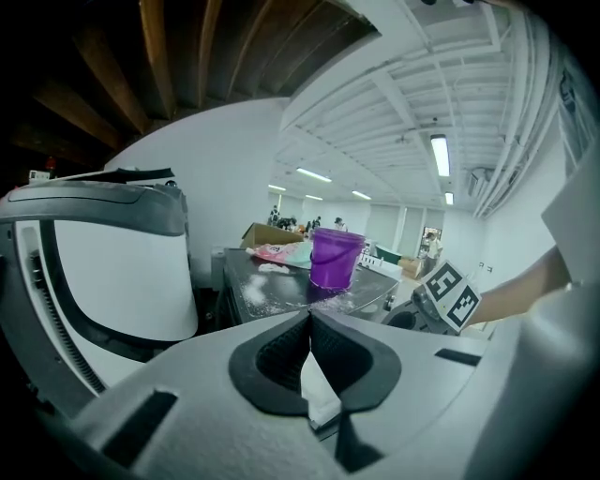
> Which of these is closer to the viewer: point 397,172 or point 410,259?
point 397,172
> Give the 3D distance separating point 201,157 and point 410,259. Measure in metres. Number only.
5.79
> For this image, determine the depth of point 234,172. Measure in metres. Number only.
1.29
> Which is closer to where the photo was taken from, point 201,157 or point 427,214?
point 201,157
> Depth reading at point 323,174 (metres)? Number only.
4.23
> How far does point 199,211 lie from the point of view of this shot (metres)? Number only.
1.17
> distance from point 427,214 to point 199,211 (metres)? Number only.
6.61
